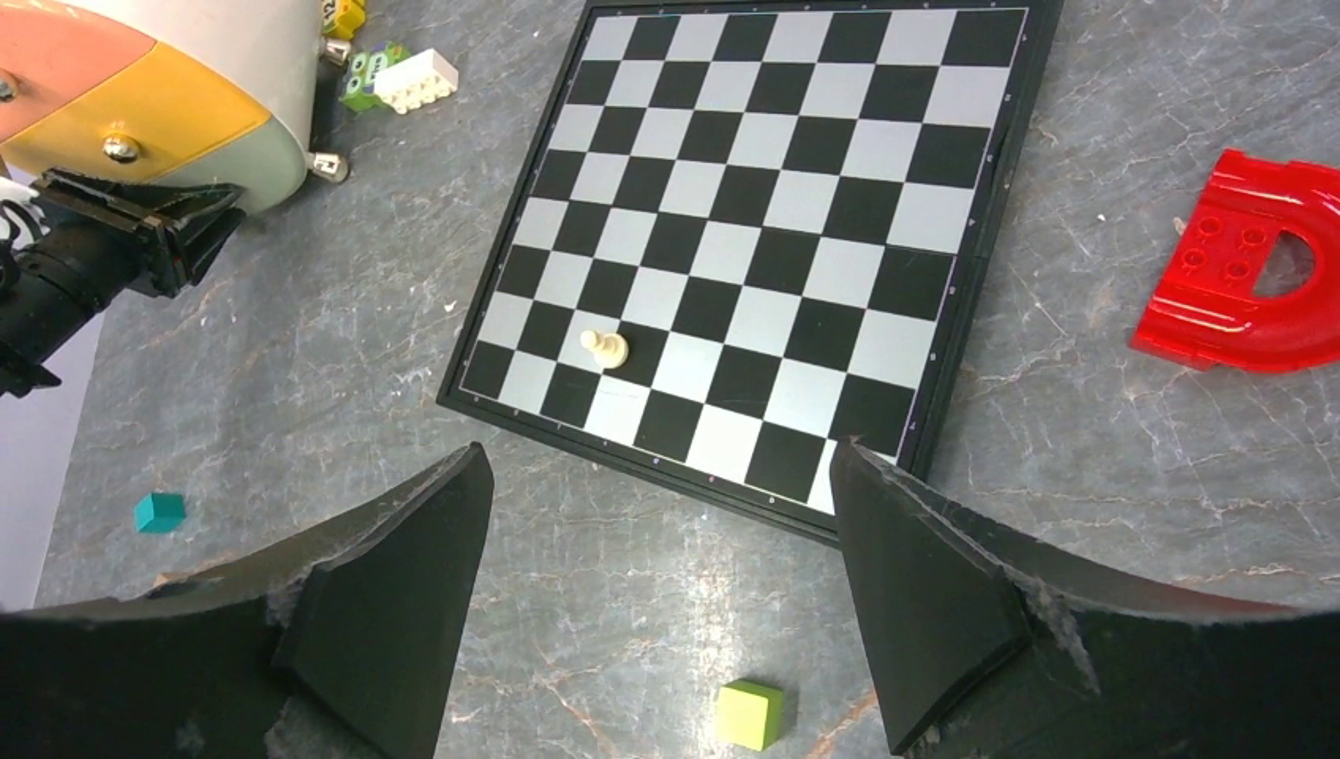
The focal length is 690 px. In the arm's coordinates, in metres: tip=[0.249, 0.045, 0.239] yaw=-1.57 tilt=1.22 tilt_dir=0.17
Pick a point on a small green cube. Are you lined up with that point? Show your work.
Small green cube: at (746, 699)
Going straight down, the gripper lands at: (858, 530)
Error right in the image ~ -0.056 m
Error up in the image ~ -0.081 m
Image right, in the arm's axes = (cos(yaw), sin(yaw)) = (cos(-1.57), sin(-1.57)) = (0.001, -1.000)
Image up, in the arm's axes = (-sin(yaw), cos(yaw)) = (1.000, 0.001)
Move = error right * image right + error up * image up = -0.056 * (0.001, -1.000) + (-0.081) * (1.000, 0.001) = (-0.081, 0.056) m
New position = tip + move = (0.249, 0.045) + (-0.081, 0.056) = (0.168, 0.101) m
Distance to move = sqrt((-0.081)**2 + 0.056**2) = 0.098 m
Lined up (within 0.02 m)? 0.098 >= 0.02, so no
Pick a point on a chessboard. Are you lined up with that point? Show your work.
Chessboard: at (751, 225)
Going straight down, the gripper lands at: (858, 530)
Error right in the image ~ -0.042 m
Error up in the image ~ 0.172 m
Image right, in the arm's axes = (cos(yaw), sin(yaw)) = (cos(-1.57), sin(-1.57)) = (0.001, -1.000)
Image up, in the arm's axes = (-sin(yaw), cos(yaw)) = (1.000, 0.001)
Move = error right * image right + error up * image up = -0.042 * (0.001, -1.000) + 0.172 * (1.000, 0.001) = (0.172, 0.042) m
New position = tip + move = (0.249, 0.045) + (0.172, 0.042) = (0.421, 0.087) m
Distance to move = sqrt(0.172**2 + 0.042**2) = 0.177 m
Lined up (within 0.02 m)? 0.177 >= 0.02, so no
